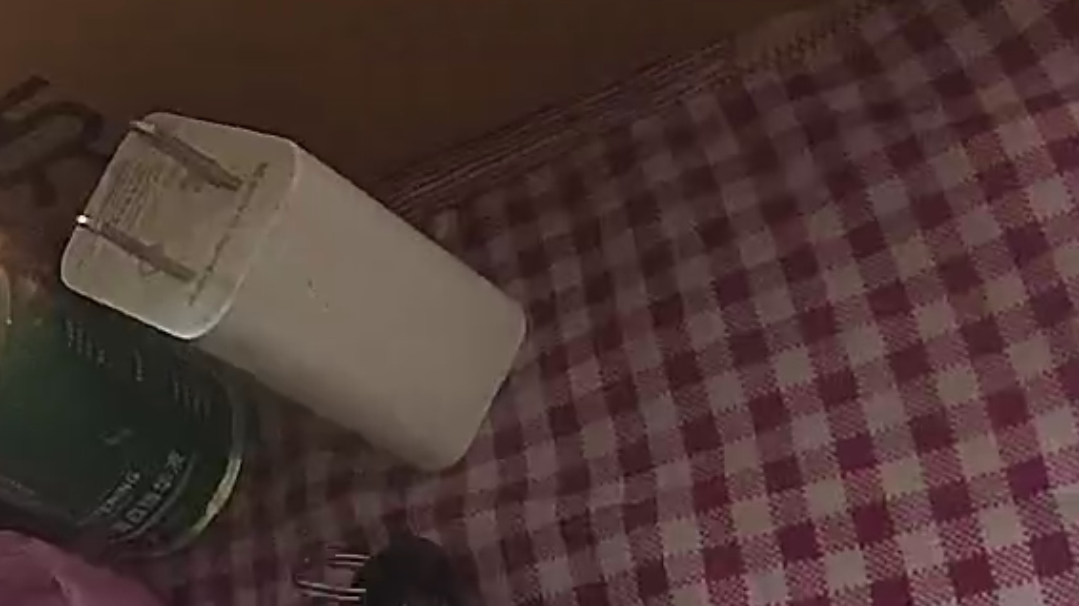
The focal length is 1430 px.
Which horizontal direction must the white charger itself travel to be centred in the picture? right
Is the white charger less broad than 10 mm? no
